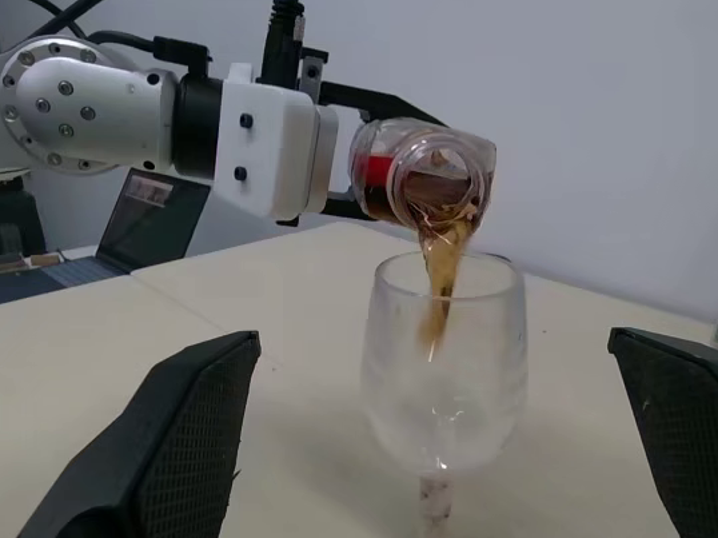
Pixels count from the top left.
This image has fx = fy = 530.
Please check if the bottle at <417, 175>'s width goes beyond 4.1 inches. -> No.
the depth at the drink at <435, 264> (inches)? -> 8.5 inches.
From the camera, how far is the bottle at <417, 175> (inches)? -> 8.4 inches.
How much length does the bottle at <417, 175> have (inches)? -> 2.5 inches.
